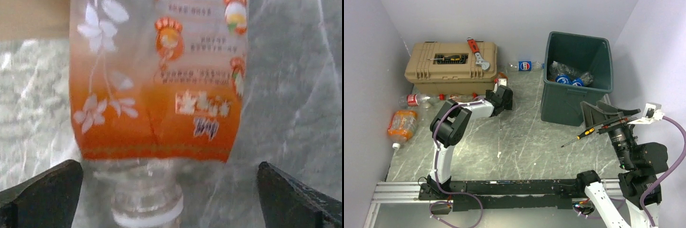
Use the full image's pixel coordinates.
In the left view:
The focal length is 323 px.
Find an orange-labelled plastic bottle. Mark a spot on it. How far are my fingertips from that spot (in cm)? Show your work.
Where the fingertips would meet: at (168, 167), depth ≈ 14.9 cm
Orange-labelled plastic bottle: at (157, 60), depth ≈ 10.9 cm
Ahead = object depth - fingertip depth = 10.9 - 14.9 = -4.0 cm
Right of the fingertips ≈ -0.2 cm
Down from the fingertips ≈ -4.1 cm
Total distance = sqrt(ahead^2 + right^2 + down^2) = sqrt((-4.0)^2 + (-0.2)^2 + (-4.1)^2) = 5.7 cm
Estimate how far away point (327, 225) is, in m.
0.077
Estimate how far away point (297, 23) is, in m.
0.153
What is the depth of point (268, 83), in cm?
15.3
